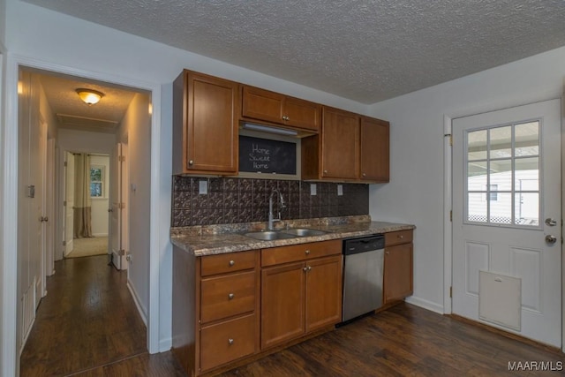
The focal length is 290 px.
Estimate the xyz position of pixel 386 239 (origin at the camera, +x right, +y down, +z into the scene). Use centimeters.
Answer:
(112, 55, 308)

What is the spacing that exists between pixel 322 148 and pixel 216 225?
1.31 m

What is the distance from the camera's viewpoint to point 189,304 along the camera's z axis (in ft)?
6.58

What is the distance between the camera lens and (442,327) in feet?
9.07

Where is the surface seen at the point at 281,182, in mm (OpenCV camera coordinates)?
(-14, -67, 3094)

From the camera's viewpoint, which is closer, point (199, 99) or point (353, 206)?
point (199, 99)

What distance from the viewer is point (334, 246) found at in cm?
262

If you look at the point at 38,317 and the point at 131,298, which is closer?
the point at 38,317

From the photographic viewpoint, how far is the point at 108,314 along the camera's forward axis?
3041mm

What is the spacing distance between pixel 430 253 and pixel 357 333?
50.9 inches

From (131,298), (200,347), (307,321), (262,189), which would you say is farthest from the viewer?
(131,298)

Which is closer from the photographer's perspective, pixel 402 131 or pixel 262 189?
pixel 262 189

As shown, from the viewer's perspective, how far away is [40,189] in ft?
11.0

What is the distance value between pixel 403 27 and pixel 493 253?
7.37 feet

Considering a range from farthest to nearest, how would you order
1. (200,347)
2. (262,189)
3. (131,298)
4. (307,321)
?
1. (131,298)
2. (262,189)
3. (307,321)
4. (200,347)

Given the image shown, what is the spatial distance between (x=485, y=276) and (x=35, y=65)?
4.08 meters

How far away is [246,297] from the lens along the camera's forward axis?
2094 millimetres

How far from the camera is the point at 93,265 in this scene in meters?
5.09

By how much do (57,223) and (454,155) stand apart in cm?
643

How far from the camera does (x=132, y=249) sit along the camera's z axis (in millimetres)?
3672

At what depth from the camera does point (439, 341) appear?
2.52 meters

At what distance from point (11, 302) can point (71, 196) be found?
6.55 m

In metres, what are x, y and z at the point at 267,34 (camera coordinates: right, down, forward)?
(-0.11, -1.19, 2.21)
